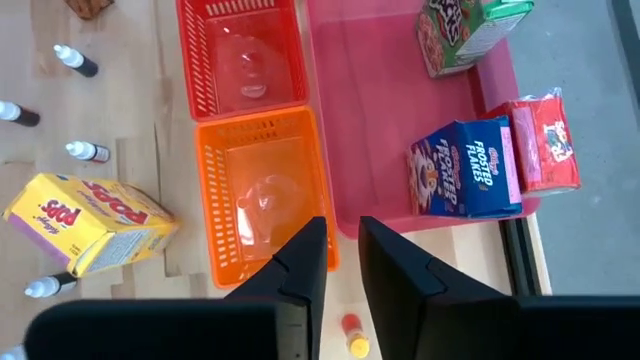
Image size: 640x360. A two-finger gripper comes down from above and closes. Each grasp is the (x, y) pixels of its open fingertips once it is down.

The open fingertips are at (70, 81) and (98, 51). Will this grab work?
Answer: Yes

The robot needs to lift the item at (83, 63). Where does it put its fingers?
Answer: [[60, 77], [105, 52]]

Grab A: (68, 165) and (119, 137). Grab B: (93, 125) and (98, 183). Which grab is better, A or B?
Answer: A

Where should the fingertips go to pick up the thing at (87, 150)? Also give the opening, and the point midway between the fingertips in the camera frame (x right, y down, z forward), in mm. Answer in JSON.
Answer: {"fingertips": [[80, 167], [110, 138]], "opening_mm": 43, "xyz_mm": [-235, -28, 339]}

